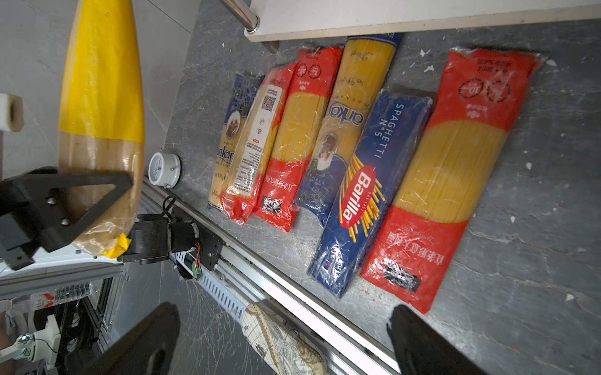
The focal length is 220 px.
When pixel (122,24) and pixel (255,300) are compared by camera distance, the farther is pixel (255,300).
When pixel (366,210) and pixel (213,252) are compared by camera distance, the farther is pixel (213,252).
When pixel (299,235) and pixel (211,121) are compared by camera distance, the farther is pixel (211,121).
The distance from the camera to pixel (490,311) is 0.26 m.
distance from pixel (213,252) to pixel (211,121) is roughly 0.29 m
